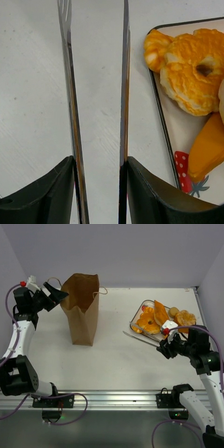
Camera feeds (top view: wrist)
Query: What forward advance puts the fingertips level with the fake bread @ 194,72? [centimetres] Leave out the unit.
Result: 19
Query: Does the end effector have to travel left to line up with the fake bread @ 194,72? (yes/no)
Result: No
